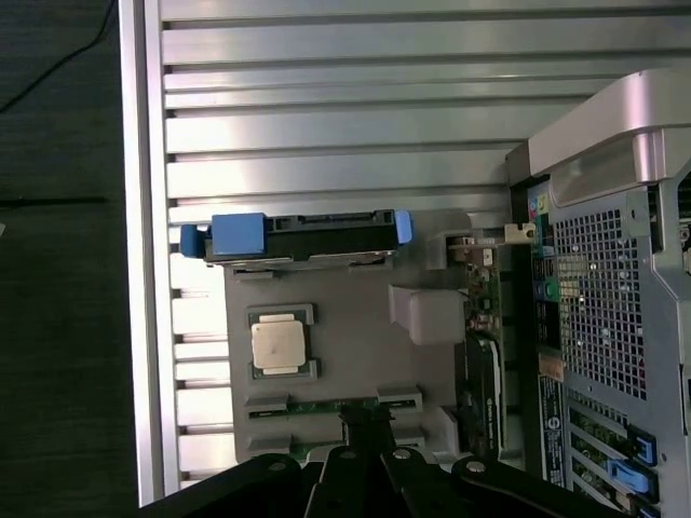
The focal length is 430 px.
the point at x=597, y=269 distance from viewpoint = 10.8 in.
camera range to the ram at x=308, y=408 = 13.8 in.
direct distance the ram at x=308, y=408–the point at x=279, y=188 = 7.5 in.
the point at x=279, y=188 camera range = 14.8 in.
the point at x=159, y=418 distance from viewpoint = 14.7 in.
